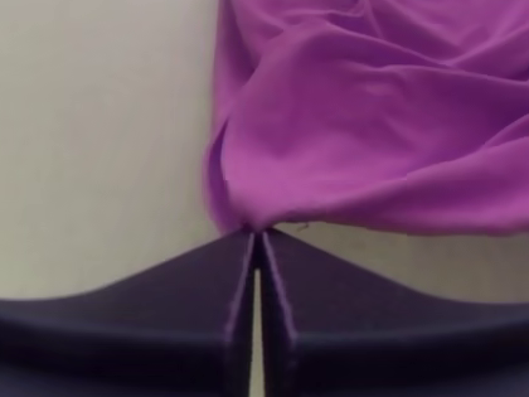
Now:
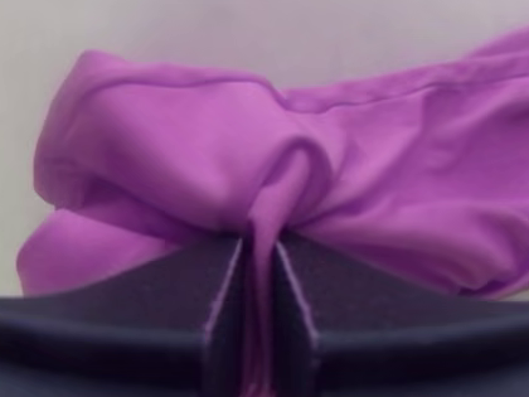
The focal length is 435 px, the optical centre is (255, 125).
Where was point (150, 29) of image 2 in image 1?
out of view
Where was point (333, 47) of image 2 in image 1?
out of view
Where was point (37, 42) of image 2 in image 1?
out of view
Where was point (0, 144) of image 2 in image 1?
out of view
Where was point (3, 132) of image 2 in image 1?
out of view
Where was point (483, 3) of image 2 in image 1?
out of view
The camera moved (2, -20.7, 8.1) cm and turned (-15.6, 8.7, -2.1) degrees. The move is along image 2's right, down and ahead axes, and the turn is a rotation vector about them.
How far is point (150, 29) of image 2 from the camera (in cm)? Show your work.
In image 1: out of view, so can't triangulate
Depth ≈ 20.3 cm
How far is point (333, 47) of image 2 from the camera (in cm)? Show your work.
In image 1: out of view, so can't triangulate
Depth ≈ 22.6 cm
